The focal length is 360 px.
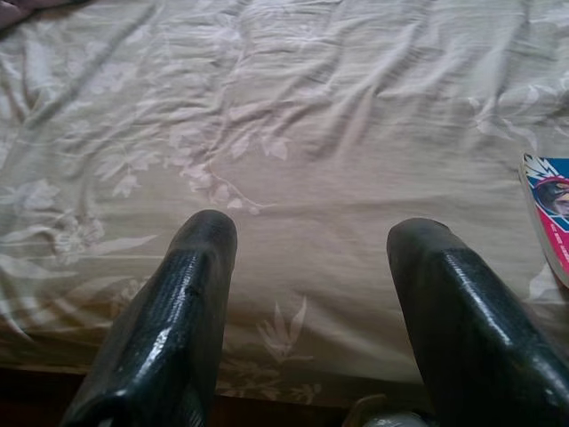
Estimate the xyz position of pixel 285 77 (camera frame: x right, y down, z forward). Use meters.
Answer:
(0.001, -0.179, 0.472)

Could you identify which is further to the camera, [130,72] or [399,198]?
[130,72]

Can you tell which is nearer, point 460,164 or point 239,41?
point 460,164

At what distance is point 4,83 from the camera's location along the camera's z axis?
49.3cm

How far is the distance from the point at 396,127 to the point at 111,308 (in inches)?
14.09

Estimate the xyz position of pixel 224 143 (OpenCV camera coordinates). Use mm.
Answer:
(-71, -82, 421)

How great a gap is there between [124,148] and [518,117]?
0.461m

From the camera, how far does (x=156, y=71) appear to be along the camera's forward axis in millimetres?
495

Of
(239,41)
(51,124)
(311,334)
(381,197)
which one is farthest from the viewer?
(239,41)

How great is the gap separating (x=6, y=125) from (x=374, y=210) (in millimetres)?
462

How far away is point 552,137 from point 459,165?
4.49 inches

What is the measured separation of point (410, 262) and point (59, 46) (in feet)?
2.082

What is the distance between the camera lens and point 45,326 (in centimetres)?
34.9

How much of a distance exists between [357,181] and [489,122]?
17.3cm

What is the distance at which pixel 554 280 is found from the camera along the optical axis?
309 mm

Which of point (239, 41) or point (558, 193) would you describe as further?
point (239, 41)

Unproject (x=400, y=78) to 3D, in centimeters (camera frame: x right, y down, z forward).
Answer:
(14.7, -17.1, 45.3)

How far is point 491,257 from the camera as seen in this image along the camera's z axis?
325mm

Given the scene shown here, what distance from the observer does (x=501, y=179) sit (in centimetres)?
36.7

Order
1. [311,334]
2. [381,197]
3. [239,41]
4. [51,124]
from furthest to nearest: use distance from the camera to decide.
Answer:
[239,41] → [51,124] → [381,197] → [311,334]

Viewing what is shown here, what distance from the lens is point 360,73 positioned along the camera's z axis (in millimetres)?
465

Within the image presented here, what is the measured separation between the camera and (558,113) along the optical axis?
0.404 meters

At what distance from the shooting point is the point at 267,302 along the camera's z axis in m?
0.328
